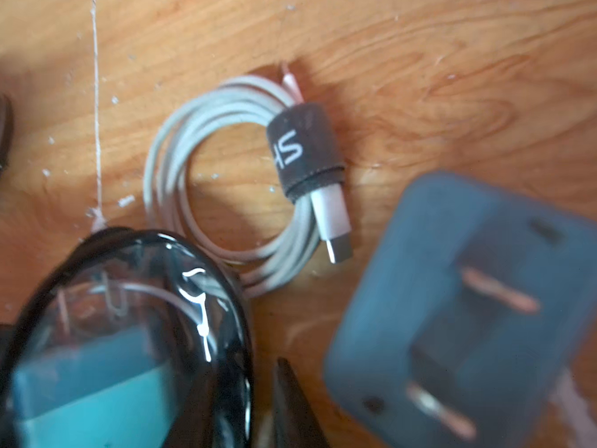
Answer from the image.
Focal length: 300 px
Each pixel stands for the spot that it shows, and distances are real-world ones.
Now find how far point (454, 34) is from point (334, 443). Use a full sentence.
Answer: Point (334, 443) and point (454, 34) are 118 mm apart.
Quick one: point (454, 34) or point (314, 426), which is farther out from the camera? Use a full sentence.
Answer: Between point (454, 34) and point (314, 426), the one that lies farther from the camera is point (454, 34).
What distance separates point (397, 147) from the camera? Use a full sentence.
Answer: Looking through the camera, point (397, 147) is about 97 mm away.
